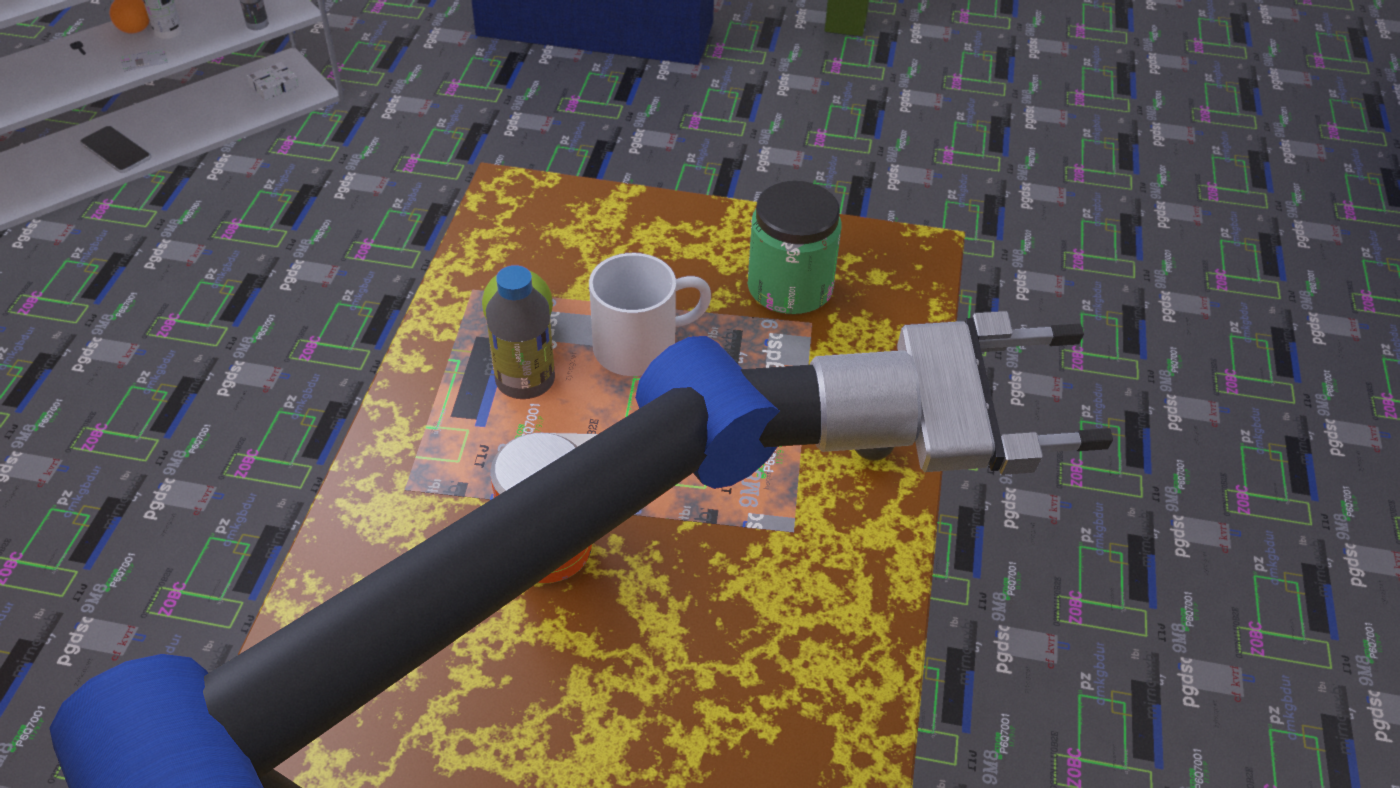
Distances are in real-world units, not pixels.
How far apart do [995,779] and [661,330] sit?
1044mm

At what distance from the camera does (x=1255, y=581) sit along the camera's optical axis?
2157mm

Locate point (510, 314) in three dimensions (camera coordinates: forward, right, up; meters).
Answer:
(1.147, -0.163, 0.068)

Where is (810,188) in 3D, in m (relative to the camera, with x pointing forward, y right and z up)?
(1.263, 0.105, 0.195)

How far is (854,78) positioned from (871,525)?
212.4 cm

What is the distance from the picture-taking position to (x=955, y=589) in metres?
2.13

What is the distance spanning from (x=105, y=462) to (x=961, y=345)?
5.984 feet

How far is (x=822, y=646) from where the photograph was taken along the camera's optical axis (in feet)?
3.45

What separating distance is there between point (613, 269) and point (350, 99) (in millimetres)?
1953

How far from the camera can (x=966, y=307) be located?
2.57 m

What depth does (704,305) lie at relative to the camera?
1.25 meters

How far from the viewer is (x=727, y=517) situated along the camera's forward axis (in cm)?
113.2

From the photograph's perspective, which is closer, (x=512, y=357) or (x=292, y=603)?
(x=292, y=603)

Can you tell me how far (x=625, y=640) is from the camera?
1.05m

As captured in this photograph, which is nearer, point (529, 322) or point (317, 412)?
point (529, 322)

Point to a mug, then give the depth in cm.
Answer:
[641, 329], 119.5 cm

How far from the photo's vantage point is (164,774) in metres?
0.55

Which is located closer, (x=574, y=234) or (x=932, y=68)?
(x=574, y=234)
